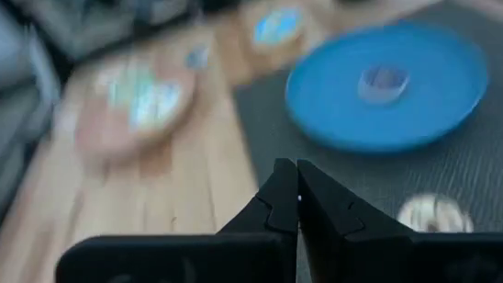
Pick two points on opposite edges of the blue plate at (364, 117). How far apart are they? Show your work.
True size: about 19.5 cm
Opposite edges: (288, 109), (486, 68)
Apparent size = sqrt((486 - 288)^2 + (109 - 68)^2) = 202 px
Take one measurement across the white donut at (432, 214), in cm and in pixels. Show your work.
True size: about 4.9 cm
Opposite edges: (399, 213), (465, 213)
Apparent size = 465 - 399 = 66 px
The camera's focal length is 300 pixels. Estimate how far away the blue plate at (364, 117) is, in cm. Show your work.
Distance = focal length * true size / apparent size = 300 * 19.5 / 202 = 29.0 cm
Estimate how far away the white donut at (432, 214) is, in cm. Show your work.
Distance = focal length * true size / apparent size = 300 * 4.9 / 66 = 22.3 cm
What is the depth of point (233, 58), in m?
0.493
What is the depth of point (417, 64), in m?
0.342
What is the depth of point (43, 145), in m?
0.473
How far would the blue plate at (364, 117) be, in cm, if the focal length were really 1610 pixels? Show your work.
Distance = focal length * true size / apparent size = 1610 * 19.5 / 202 = 155.4 cm
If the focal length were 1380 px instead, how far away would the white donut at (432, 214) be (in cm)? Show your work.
Distance = focal length * true size / apparent size = 1380 * 4.9 / 66 = 102.5 cm
